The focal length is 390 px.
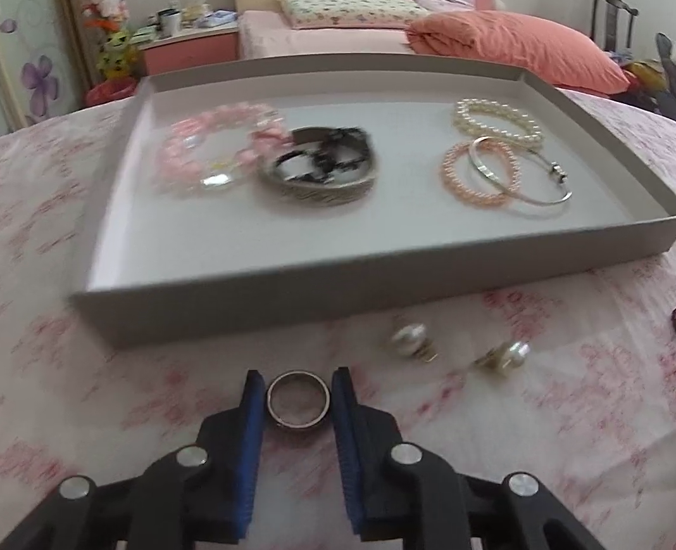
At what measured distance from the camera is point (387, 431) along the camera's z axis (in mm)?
86

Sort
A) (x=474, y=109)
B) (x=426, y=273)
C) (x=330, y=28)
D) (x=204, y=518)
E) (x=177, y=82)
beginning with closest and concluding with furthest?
(x=204, y=518) < (x=426, y=273) < (x=177, y=82) < (x=474, y=109) < (x=330, y=28)

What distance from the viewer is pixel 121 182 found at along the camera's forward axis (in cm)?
17.5

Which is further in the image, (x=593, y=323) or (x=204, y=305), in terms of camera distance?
(x=593, y=323)

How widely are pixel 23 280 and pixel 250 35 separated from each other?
1.618 metres

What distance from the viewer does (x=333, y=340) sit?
5.55 inches

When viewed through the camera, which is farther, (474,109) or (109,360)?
(474,109)

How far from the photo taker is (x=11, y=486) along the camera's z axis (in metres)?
0.087

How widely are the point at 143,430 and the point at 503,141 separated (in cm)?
26.7

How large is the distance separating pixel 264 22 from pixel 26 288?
178.3 cm

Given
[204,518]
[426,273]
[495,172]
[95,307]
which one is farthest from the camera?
[495,172]

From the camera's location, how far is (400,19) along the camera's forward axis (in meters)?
1.460

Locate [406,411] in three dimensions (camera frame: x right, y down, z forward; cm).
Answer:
(2.4, 4.6, 12.4)

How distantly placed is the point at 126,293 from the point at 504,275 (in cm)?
14.1

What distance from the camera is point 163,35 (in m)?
1.427

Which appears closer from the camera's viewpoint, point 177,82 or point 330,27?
point 177,82

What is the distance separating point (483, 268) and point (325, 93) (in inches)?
7.67

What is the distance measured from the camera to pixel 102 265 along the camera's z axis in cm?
13.7

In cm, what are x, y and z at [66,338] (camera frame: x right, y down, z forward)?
(-11.2, 2.6, 13.1)

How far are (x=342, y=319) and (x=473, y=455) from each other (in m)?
0.070

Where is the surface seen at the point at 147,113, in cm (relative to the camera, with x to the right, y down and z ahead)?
(-13.1, -11.6, 23.4)

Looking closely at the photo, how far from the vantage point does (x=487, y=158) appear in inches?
9.11

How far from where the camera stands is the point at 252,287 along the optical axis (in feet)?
0.390
